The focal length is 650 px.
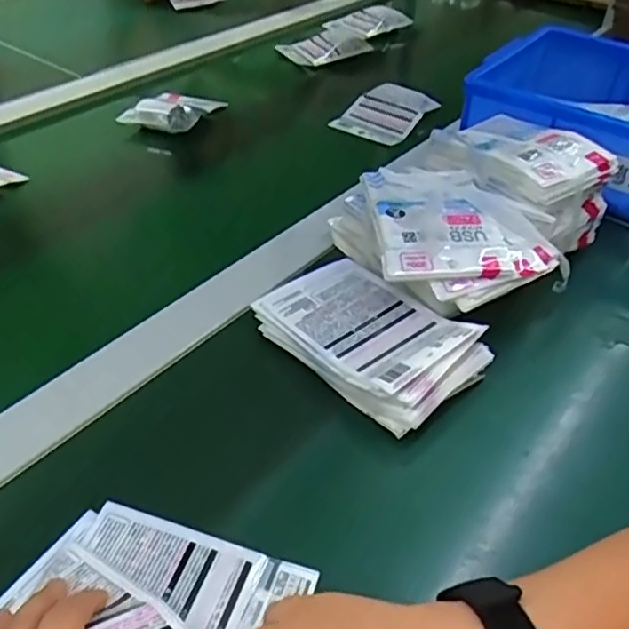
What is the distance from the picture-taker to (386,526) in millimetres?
453

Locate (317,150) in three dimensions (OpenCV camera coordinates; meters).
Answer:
(0.004, -0.227, 0.905)

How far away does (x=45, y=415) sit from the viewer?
51.9cm

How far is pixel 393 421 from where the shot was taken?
45.5 centimetres

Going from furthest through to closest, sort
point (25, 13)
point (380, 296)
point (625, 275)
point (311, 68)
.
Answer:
point (25, 13), point (311, 68), point (625, 275), point (380, 296)

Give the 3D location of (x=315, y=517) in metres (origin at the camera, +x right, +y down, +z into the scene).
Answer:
(0.001, 0.145, 0.467)

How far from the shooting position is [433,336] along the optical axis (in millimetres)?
493

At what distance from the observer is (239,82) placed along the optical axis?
4.770ft

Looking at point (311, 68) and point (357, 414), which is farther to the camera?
point (311, 68)

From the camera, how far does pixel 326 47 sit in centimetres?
101.1

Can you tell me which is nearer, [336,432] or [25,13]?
[336,432]

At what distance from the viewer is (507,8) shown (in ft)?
4.607

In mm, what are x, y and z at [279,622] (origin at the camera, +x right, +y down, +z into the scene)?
(-17, 147, 312)

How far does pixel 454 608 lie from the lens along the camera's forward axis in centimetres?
28.8

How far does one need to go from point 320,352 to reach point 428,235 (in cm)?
13.0

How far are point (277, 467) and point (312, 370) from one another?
0.077 meters

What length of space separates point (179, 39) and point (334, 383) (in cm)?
92.7

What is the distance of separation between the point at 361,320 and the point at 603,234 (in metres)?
0.307

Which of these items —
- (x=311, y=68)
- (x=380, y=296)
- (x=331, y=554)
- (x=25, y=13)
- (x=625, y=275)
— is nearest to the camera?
(x=331, y=554)

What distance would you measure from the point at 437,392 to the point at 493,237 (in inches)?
6.01

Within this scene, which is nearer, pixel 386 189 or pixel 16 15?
pixel 386 189

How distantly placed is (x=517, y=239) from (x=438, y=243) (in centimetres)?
7.4

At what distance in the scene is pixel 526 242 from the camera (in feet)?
1.781
